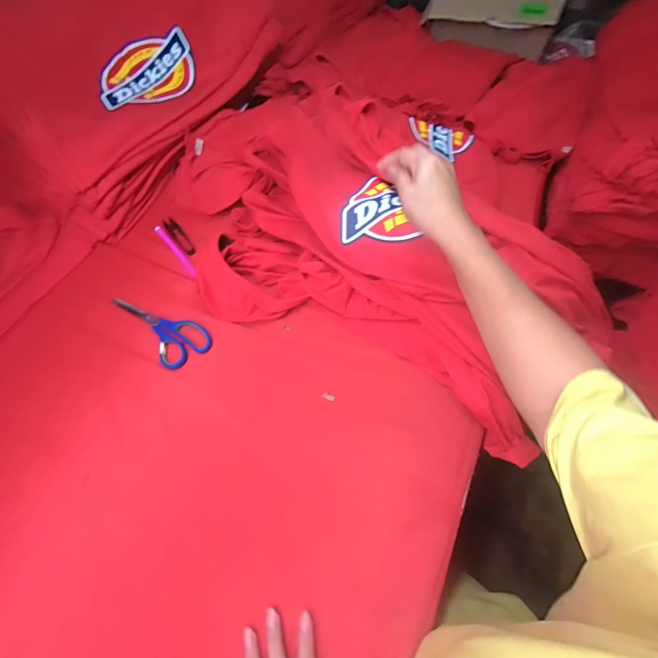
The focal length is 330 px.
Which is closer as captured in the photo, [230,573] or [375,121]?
[230,573]

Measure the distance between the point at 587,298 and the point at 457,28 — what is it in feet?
2.389

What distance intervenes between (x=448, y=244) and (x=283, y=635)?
1.516 feet

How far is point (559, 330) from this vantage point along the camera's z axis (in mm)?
311

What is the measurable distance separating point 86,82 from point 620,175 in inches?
36.10

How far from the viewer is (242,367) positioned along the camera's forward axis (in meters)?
0.481

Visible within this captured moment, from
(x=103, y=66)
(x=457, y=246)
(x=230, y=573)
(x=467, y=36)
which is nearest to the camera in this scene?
(x=457, y=246)

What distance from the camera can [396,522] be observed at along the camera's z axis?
16.35 inches

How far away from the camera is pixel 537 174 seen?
2.084ft

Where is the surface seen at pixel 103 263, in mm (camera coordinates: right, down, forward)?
(-386, -112, 556)

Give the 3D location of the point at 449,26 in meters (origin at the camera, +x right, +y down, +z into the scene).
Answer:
(0.280, -0.704, 0.756)

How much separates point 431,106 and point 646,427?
65.7 centimetres

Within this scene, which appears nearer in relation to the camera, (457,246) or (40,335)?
(457,246)

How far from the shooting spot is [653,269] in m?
0.651

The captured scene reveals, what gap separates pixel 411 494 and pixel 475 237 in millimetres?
326

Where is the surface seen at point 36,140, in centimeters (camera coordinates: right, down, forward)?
(-40.1, -25.8, 44.7)

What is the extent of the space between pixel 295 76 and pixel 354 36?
0.874ft

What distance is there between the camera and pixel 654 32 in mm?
671

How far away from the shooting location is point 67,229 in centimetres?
55.2

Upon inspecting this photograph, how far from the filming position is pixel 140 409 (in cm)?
46.7

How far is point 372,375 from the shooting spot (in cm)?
48.3

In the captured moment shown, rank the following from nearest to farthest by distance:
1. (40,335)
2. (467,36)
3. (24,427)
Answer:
(24,427), (40,335), (467,36)

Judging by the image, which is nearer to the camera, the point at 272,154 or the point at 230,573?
the point at 230,573
